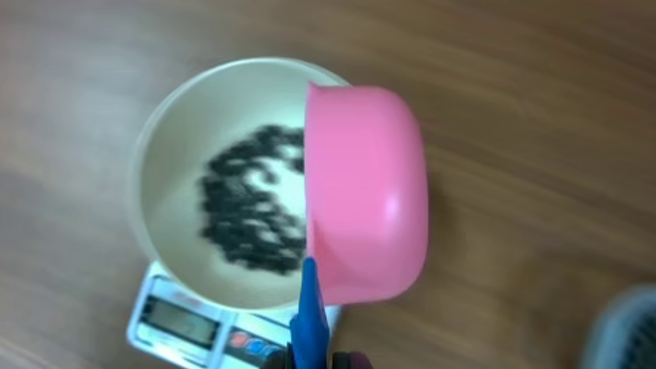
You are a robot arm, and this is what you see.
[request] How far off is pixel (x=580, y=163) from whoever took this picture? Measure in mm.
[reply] 400mm, roughly.
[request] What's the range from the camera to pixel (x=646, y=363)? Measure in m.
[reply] It's roughly 0.309m from the lens.
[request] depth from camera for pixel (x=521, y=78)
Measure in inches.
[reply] Estimated at 16.4in.
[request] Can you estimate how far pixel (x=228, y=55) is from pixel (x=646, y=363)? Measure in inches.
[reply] It's about 15.9in.
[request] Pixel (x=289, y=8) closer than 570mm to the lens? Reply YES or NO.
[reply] YES
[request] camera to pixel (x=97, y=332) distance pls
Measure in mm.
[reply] It's roughly 398mm from the lens.
